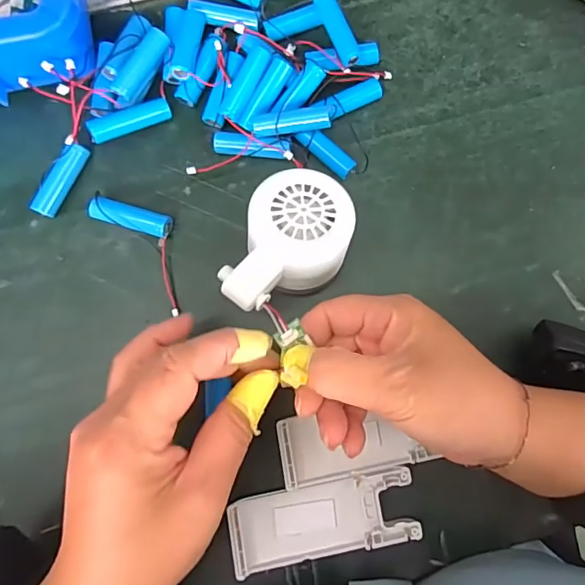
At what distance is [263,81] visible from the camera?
1.012 ft

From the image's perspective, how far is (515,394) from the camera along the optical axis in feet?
0.720

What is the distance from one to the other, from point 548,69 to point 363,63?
0.440ft

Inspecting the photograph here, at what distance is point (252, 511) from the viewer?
29.8 cm

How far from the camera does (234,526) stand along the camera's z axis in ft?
0.963

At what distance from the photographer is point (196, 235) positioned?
32.4cm

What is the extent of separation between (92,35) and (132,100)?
2.40 inches

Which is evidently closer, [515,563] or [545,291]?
[515,563]

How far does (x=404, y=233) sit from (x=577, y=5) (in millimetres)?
215

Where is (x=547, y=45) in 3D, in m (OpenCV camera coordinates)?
(0.183, -0.178, 0.311)

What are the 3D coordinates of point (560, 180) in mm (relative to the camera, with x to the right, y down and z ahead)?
(185, -77, 305)

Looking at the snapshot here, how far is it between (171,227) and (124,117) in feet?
0.248

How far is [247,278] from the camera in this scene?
0.858ft

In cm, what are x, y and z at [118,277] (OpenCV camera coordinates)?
(-10.9, -1.1, 32.6)

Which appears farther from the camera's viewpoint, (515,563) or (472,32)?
(472,32)

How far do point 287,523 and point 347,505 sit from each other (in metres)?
0.036

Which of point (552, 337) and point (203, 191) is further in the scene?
point (203, 191)

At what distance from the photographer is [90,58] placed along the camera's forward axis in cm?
32.2

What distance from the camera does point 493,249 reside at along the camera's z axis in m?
0.305

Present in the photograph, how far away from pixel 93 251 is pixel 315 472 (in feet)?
0.646

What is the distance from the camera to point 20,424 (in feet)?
1.054
